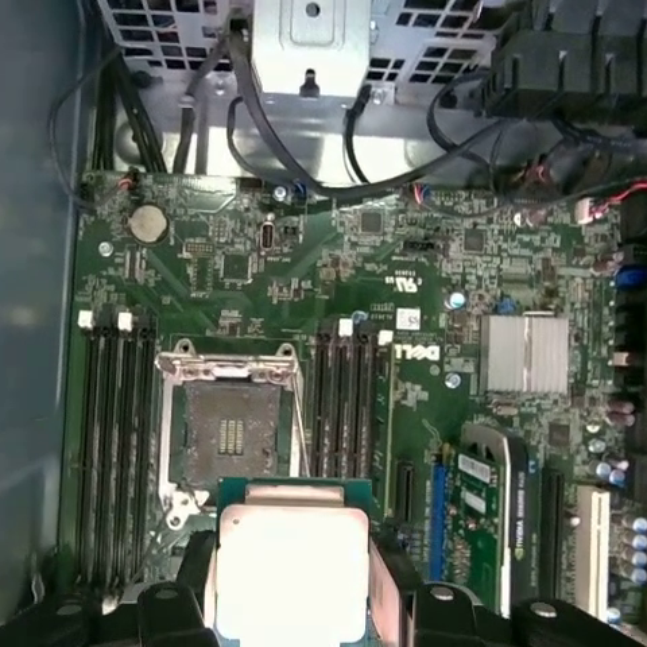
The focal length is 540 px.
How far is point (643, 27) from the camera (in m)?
0.231
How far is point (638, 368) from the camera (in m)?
0.290
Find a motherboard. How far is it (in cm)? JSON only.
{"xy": [403, 347], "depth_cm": 29.7}
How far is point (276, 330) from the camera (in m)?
0.297
